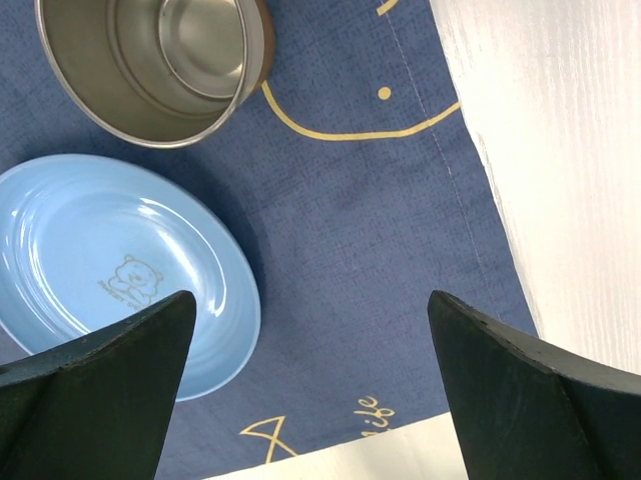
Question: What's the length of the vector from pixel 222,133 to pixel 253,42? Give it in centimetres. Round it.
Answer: They're about 9 centimetres apart.

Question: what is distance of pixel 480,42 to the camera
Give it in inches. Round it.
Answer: It's roughly 8 inches from the lens.

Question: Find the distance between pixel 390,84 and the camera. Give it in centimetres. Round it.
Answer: Approximately 21 centimetres.

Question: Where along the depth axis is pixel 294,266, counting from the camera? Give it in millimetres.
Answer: Around 270 millimetres.

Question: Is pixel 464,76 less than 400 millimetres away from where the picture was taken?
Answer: yep

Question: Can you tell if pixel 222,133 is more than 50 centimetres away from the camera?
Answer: nope

